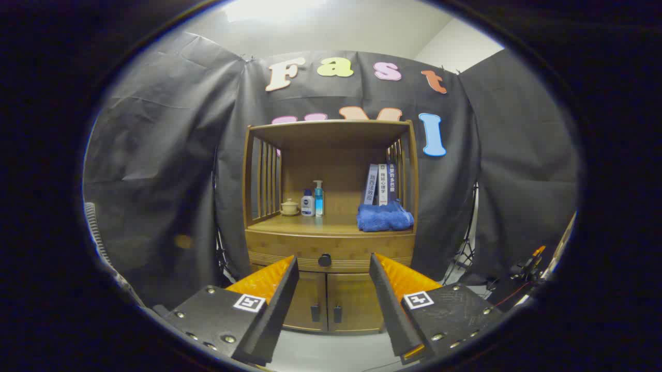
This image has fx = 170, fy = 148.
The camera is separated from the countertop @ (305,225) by 59.4 cm.
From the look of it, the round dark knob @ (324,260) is 44.0 cm from the camera.
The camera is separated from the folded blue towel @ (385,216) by 48.8 cm.
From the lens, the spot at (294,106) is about 80.9 cm away.
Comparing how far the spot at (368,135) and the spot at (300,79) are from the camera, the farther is the spot at (300,79).
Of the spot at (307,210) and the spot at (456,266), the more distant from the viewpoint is the spot at (456,266).
